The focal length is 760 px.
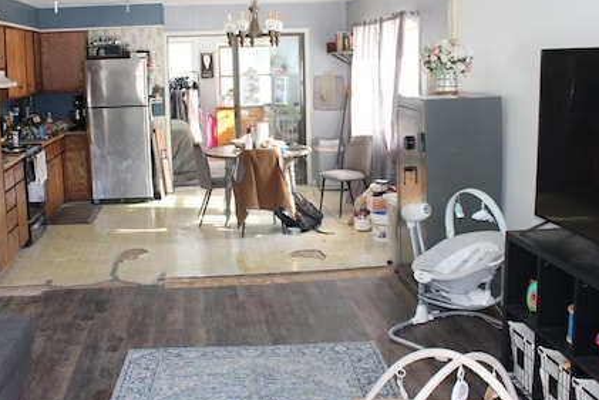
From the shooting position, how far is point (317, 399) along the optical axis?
143 inches

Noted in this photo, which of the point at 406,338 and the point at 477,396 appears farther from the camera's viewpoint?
the point at 406,338

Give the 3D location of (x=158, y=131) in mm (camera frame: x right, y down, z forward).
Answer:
(-1713, -830, 9131)

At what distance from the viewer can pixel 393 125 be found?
731cm

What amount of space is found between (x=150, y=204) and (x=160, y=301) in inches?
144

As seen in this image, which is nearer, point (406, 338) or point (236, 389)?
point (236, 389)

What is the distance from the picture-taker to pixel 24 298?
524 cm

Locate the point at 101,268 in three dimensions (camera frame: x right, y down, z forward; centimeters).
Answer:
(-158, 55, 598)

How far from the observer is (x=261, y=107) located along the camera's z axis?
9903 mm

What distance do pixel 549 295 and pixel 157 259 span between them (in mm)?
3570

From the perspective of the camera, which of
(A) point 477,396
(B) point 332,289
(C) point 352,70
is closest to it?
(A) point 477,396

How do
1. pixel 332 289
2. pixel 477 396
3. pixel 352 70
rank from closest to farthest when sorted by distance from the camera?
pixel 477 396, pixel 332 289, pixel 352 70

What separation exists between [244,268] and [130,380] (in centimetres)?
217

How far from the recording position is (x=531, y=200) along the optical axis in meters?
4.61

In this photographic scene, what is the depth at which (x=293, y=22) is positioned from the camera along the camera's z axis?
9.39m

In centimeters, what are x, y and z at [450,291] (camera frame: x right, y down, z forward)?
(84, 51, 436)

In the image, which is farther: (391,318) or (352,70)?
(352,70)

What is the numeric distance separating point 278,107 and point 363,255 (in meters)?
4.03

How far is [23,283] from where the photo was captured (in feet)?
18.3

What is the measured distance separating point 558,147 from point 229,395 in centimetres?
195

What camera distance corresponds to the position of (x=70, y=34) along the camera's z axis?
8.85 metres

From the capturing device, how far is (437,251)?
4.39 m

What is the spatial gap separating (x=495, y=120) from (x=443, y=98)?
36 centimetres
